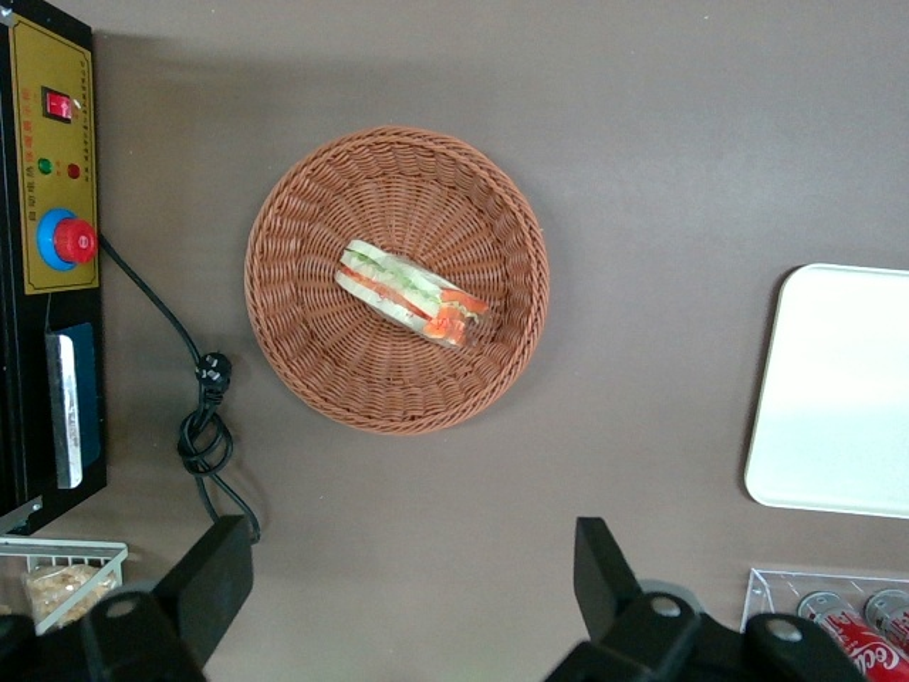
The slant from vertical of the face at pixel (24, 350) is 4°.
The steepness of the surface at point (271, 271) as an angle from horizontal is 58°.
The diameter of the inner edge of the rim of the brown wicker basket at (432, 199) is 27cm.
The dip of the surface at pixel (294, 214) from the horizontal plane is 57°.
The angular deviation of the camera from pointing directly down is 10°.
